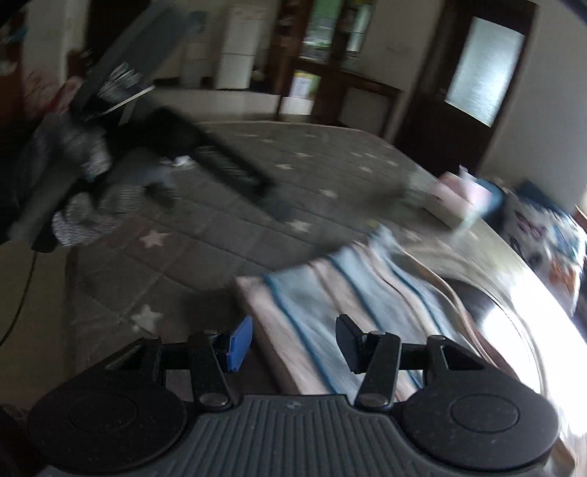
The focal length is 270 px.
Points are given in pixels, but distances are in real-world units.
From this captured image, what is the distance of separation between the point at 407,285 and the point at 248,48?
4.181m

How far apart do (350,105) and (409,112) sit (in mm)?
717

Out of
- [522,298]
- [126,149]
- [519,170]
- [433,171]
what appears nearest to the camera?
[126,149]

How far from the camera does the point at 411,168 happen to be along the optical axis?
569mm

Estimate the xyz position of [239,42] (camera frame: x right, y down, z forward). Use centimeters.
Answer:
(-75.8, -298.8, 294.5)

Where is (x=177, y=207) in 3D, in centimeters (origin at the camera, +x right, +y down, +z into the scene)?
(-12.8, -5.2, 28.1)

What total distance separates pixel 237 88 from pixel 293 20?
142.2cm

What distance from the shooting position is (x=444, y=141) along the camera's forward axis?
1881 mm

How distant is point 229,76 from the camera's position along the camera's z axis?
328.2 centimetres

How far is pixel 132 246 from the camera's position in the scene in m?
0.227

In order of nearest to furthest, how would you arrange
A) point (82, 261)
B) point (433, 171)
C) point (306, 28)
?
1. point (82, 261)
2. point (433, 171)
3. point (306, 28)

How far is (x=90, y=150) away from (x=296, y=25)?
447.9cm

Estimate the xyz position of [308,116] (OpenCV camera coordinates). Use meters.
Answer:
(0.192, -1.742, 3.137)

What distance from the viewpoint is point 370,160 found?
525mm

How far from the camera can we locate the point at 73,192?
119 millimetres

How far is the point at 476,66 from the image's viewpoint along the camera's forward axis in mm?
1521

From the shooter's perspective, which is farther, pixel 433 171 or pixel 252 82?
pixel 252 82

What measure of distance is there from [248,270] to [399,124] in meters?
2.396

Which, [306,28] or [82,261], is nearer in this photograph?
[82,261]

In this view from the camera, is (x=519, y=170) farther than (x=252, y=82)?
No

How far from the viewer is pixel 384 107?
2167mm

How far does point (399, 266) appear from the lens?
0.893 ft

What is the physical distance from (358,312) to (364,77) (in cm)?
221.2
